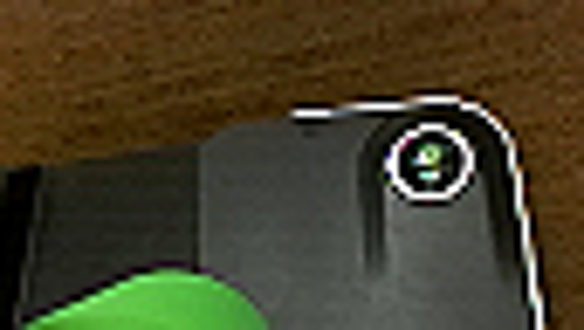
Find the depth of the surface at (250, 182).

The depth is 48.5 cm.

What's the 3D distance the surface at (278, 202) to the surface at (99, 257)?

That's roughly 18.2 cm.

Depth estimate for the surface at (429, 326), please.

Its depth is about 42.5 cm.

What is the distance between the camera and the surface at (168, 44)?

Around 83.9 cm.

